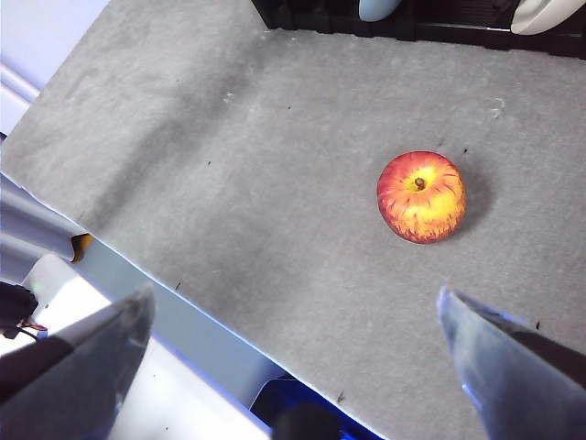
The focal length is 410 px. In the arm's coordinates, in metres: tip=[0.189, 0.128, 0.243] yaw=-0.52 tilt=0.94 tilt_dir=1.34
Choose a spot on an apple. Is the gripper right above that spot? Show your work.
Apple: pixel (422, 195)
Going straight down, the gripper lands at: (405, 392)
Gap right in the image ≈ 0.039 m
Gap up in the image ≈ 0.129 m
Image right, in the arm's axes = (cos(yaw), sin(yaw)) = (cos(-0.52), sin(-0.52)) = (0.868, -0.497)
Image up, in the arm's axes = (-sin(yaw), cos(yaw)) = (0.497, 0.868)
Move = gap right × image right + gap up × image up = 0.039 × (0.868, -0.497) + 0.129 × (0.497, 0.868) = (0.098, 0.093) m
New position = tip + move = (0.189, 0.128) + (0.098, 0.093) = (0.287, 0.221) m
Length of the move = √(0.098² + 0.093²) = 0.135 m
Lined up (within 0.02 m)? 0.135 ≥ 0.02, so no
